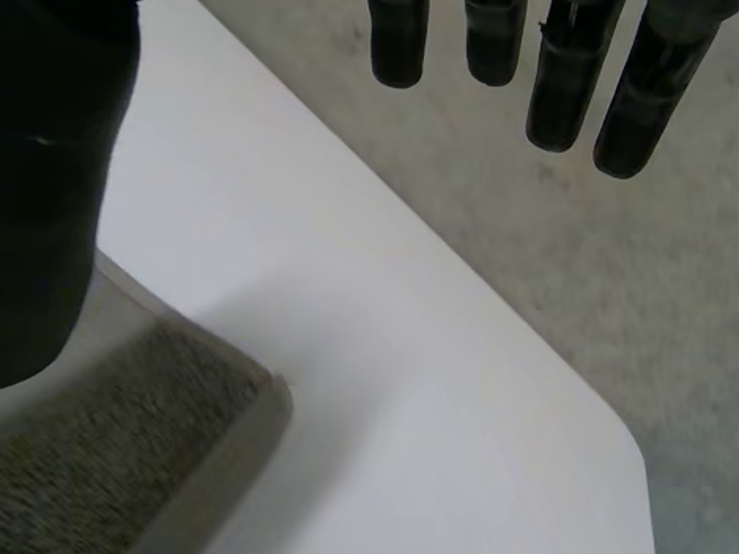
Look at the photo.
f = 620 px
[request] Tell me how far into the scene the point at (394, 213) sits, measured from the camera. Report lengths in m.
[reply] 0.541 meters.
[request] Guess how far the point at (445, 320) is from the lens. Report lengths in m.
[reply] 0.463 meters.
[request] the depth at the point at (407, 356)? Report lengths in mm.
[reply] 386 millimeters.
